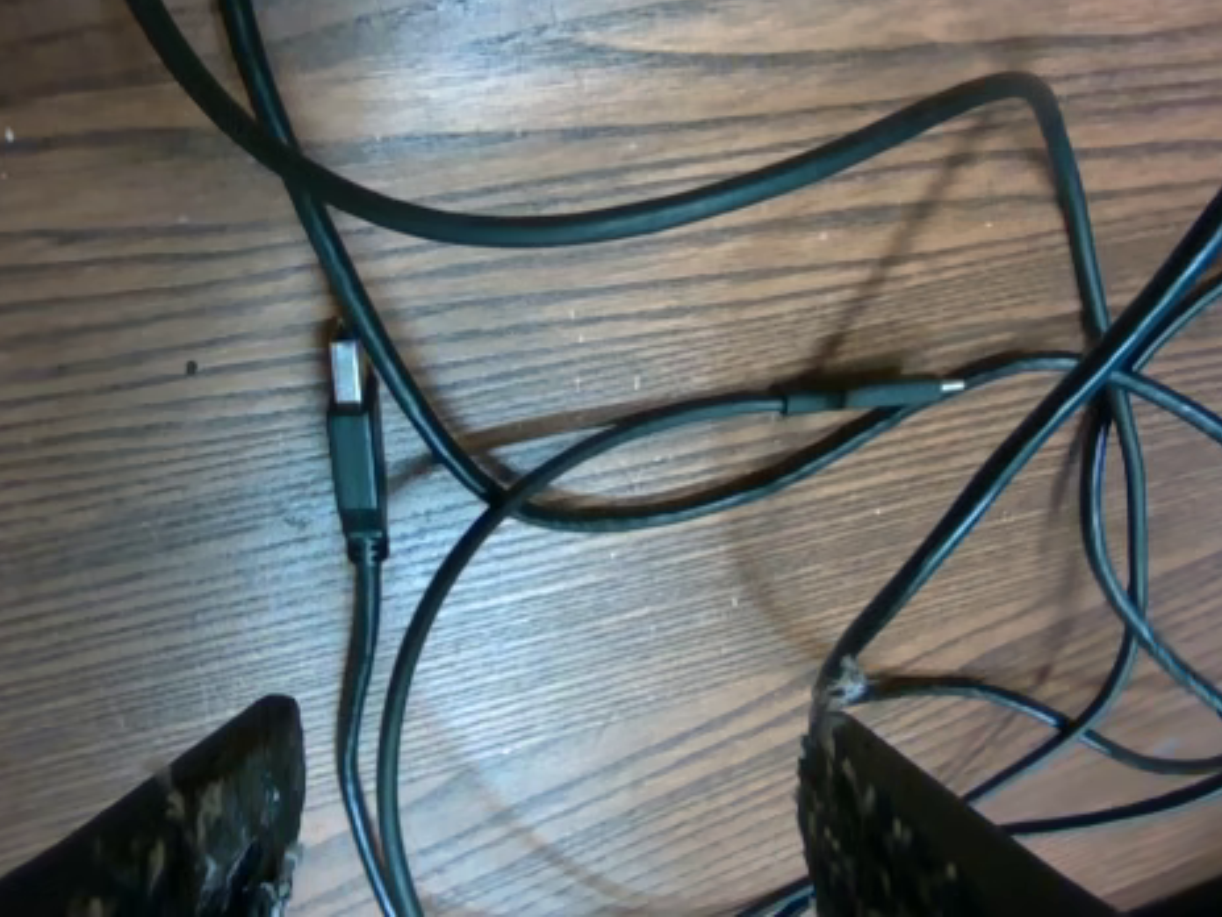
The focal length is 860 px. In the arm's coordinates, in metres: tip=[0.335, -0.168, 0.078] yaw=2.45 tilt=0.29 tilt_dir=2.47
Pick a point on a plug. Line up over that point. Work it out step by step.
Plug: pixel (348, 444)
Going straight down, the gripper lands at: (441, 438)
Gap right in the picture ≈ -0.017 m
Gap up in the picture ≈ 0.002 m
Picture right, in the arm's axes = (cos(yaw), sin(yaw)) = (cos(2.45), sin(2.45)) = (-0.770, 0.638)
Picture up, in the arm's axes = (-sin(yaw), cos(yaw)) = (-0.638, -0.770)
Move = gap right × picture right + gap up × picture up = -0.017 × (-0.770, 0.638) + 0.002 × (-0.638, -0.770) = (0.012, -0.012) m
Goal = tip + move = (0.335, -0.168) + (0.012, -0.012) = (0.347, -0.180) m
Distance to move = √(0.012² + (-0.012)²) = 0.017 m
Already lined up (within 0.02 m)? 0.017 < 0.02, so yes
